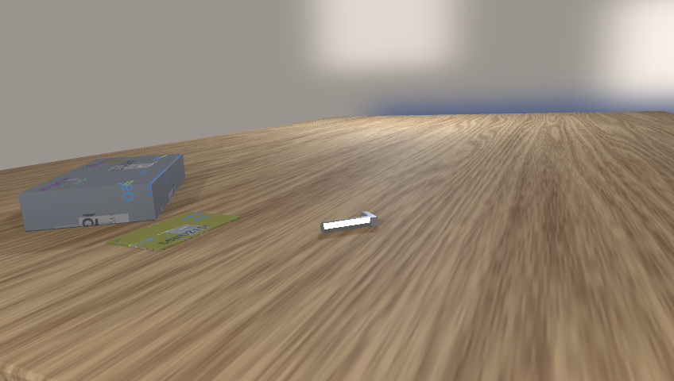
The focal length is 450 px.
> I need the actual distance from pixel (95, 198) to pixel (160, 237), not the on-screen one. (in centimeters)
About 8 cm
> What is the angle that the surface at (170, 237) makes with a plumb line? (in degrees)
About 90 degrees
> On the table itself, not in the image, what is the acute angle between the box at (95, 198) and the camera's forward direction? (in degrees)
About 11 degrees
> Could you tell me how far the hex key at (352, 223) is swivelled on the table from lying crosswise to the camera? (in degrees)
About 21 degrees
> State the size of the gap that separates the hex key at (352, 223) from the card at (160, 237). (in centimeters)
About 8 cm
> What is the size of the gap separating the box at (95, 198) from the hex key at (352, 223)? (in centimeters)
About 15 cm
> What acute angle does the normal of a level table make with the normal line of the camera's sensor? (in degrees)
About 78 degrees
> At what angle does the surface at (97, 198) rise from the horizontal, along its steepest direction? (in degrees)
About 90 degrees
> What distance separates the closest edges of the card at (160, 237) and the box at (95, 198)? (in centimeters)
About 1 cm
